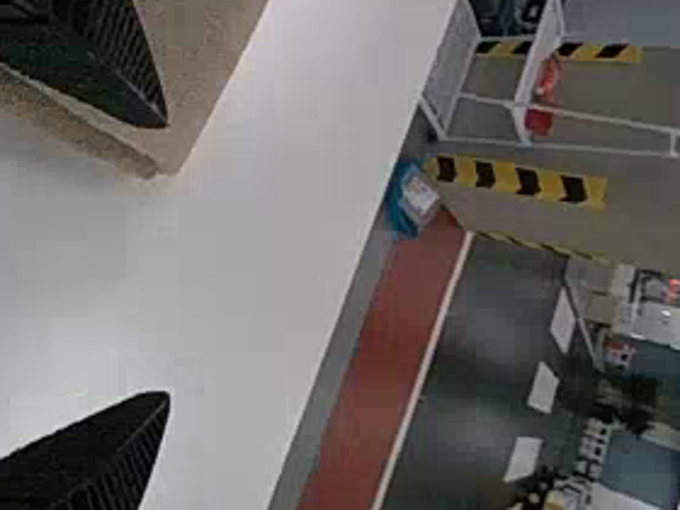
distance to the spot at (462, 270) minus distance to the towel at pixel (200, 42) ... 291 cm
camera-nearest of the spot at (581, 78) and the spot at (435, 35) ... the spot at (435, 35)
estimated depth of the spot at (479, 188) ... 237 cm
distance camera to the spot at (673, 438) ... 1112 cm
